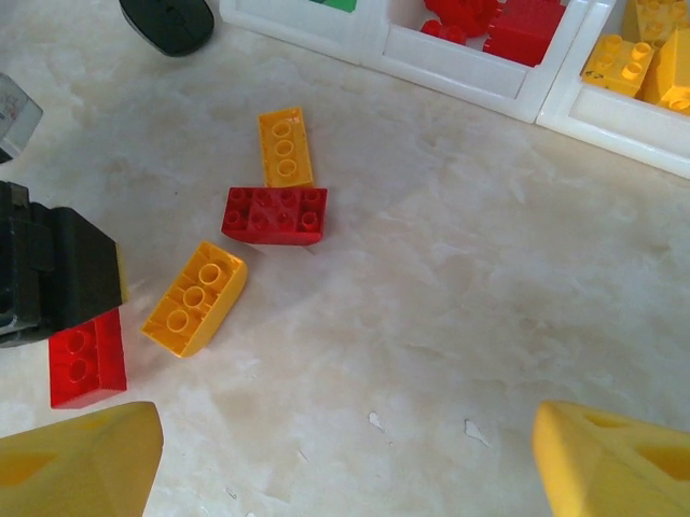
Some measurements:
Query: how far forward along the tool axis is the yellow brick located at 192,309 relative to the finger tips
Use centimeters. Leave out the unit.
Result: 14.0
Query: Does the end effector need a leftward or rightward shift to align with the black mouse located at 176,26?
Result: left
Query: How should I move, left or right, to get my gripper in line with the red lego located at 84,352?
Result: left
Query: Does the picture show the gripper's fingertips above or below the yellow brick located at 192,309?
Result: Below
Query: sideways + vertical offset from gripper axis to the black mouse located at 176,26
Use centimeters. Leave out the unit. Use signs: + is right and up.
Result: [-13.2, 9.7]
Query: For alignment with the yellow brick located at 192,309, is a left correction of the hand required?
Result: Yes
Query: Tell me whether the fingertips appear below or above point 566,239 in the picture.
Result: Below
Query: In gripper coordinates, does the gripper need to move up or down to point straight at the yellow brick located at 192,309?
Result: down
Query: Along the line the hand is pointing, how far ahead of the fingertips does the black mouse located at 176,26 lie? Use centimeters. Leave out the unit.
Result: 31.1
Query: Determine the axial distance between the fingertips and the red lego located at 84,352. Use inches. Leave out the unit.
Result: 4.6
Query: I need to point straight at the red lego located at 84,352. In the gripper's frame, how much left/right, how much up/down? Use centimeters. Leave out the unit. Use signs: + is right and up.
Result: [-14.2, -7.1]
